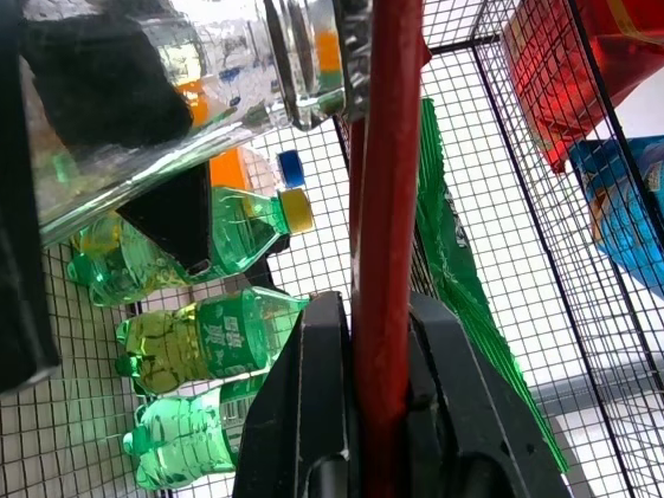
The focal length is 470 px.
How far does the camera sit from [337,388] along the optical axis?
2.55 inches

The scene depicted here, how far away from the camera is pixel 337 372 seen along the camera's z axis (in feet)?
0.222

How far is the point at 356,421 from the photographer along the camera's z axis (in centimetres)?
6.3

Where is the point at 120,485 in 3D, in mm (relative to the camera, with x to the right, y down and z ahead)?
(-132, 148, 280)

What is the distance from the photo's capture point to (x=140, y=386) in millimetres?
309

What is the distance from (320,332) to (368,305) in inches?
0.72

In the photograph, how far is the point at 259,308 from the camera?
0.314 metres

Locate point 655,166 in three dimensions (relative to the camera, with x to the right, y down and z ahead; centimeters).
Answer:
(17.5, -4.5, 25.9)

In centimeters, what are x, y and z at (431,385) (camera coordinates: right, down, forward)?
(1.4, 1.9, 6.6)

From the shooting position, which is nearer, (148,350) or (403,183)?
(403,183)

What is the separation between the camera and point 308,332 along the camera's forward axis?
0.076m

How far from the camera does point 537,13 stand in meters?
0.353

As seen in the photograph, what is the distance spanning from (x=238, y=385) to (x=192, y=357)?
0.116 ft

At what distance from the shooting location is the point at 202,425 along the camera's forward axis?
29.5cm

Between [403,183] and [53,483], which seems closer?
[403,183]

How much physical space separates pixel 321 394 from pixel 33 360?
3.6cm

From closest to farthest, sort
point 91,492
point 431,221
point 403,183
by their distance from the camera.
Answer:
point 403,183, point 431,221, point 91,492

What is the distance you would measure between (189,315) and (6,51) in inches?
11.07

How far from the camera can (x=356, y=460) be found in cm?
6.1

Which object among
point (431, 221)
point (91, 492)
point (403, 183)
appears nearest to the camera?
point (403, 183)

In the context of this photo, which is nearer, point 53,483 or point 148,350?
point 53,483

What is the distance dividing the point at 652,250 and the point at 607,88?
4.83 inches
